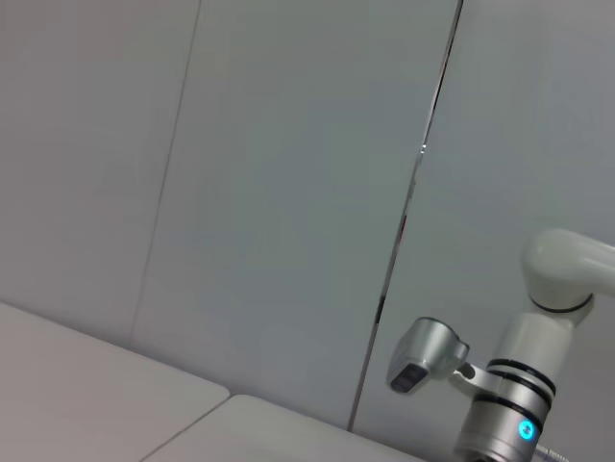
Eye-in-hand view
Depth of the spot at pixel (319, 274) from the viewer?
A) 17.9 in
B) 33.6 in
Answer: B
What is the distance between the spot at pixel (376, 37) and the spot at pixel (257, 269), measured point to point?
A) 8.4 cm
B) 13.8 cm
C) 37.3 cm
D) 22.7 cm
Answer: C
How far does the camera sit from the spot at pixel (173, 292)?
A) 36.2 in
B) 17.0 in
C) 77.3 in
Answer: A
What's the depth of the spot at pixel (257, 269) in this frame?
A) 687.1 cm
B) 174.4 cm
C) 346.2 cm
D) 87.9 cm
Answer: D
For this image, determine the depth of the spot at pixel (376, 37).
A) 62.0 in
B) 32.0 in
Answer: B
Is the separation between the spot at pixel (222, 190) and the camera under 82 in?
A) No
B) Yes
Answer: B
